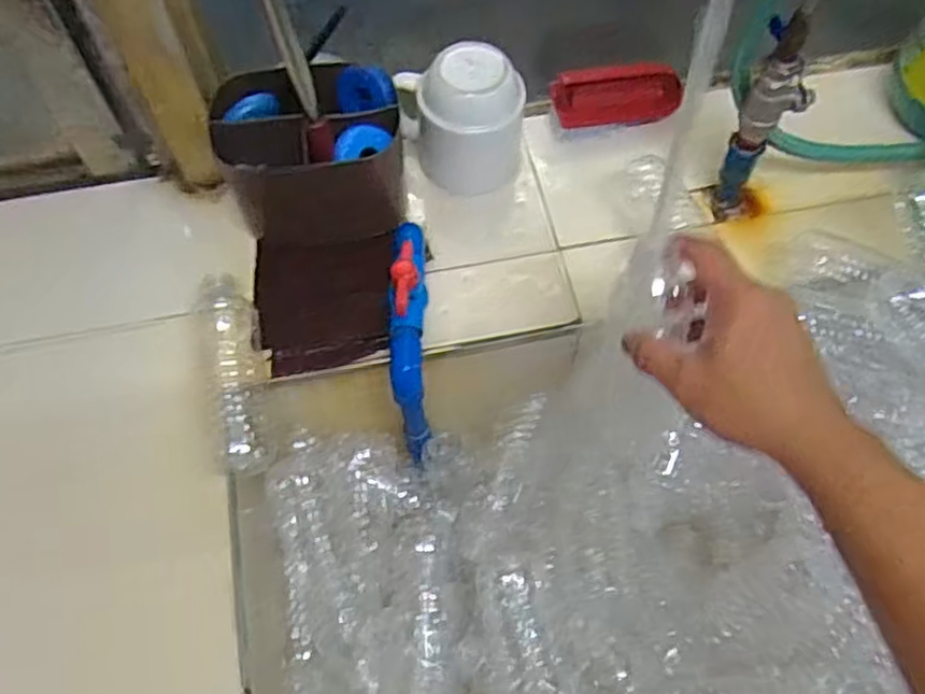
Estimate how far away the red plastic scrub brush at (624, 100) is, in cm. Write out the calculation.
Opposite edges: (552, 101), (683, 90)
Actual size parallel to the image plane ≈ 12.8 cm
Apparent size = √((683 - 552)² + (101 - 90)²) = 131 px
Focal length ≈ 730 px
Depth = focal length · actual size / apparent size = 730 · 12.8 / 131 = 71.3 cm
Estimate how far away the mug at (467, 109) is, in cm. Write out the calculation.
Opposite edges: (463, 40), (463, 196)
Actual size parallel to the image plane ≈ 13.9 cm
Apparent size = 196 - 40 = 156 px
Depth = focal length · actual size / apparent size = 730 · 13.9 / 156 = 65.0 cm
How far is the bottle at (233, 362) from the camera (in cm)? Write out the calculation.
Opposite edges: (219, 274), (251, 470)
Actual size parallel to the image plane ≈ 16.2 cm
Apparent size = √((251 - 219)² + (470 - 274)²) = 199 px
Depth = focal length · actual size / apparent size = 730 · 16.2 / 199 = 59.4 cm
